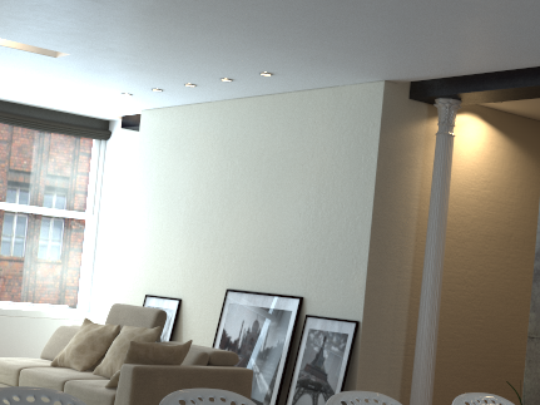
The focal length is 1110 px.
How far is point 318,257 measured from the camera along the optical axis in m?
9.67

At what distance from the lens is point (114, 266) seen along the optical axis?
1339 cm

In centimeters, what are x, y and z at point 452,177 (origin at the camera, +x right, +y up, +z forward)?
(161, 22, 972)

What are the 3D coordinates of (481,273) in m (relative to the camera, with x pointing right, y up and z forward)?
(1.92, -0.65, 9.94)

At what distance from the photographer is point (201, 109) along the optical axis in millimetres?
11503

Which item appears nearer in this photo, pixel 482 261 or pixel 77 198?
pixel 482 261

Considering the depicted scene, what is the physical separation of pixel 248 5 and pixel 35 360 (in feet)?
13.1

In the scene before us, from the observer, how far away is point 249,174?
1066 centimetres

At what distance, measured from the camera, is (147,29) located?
8319 millimetres

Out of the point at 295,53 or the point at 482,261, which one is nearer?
the point at 295,53

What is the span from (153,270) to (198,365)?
3856 millimetres

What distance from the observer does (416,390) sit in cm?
905

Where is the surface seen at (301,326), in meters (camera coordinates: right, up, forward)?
(0.28, -1.09, 9.75)

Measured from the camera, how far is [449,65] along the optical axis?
8398 millimetres

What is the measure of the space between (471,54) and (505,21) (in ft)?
3.34

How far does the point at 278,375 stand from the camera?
9.69m

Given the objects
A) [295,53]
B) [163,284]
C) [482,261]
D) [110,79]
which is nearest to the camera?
[295,53]

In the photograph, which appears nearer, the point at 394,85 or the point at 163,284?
the point at 394,85

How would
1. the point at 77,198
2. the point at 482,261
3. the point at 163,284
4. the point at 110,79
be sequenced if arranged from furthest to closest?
1. the point at 77,198
2. the point at 163,284
3. the point at 110,79
4. the point at 482,261

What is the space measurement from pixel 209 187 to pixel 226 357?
127 inches

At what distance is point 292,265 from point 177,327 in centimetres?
197

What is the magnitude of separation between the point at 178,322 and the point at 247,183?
1721 mm

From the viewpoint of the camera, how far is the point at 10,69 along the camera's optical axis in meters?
10.7
